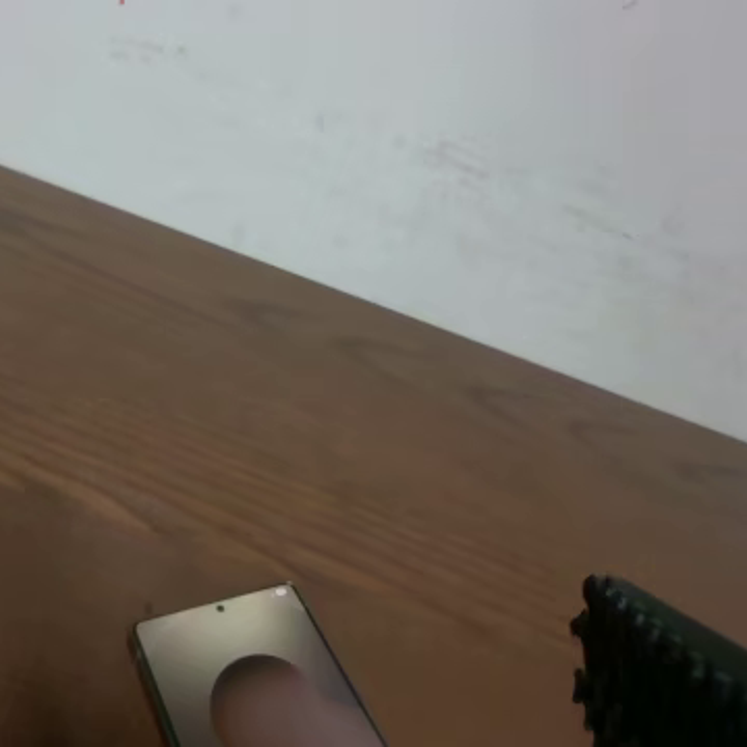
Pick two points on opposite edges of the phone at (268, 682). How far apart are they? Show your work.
True span ≈ 7.5 cm
Edges: (157, 712), (337, 664)
Apparent span = √((337 − 157)² + (712 − 664)²) = 186 px
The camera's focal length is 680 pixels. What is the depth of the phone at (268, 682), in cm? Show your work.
Distance = focal length × true span ÷ apparent span = 680 × 7.5 ÷ 186 = 27.4 cm
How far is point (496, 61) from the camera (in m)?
0.522
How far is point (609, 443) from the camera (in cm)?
55.9
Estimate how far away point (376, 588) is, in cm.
33.3
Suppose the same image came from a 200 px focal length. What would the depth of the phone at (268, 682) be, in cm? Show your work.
Distance = focal length × true span ÷ apparent span = 200 × 7.5 ÷ 186 = 8.1 cm
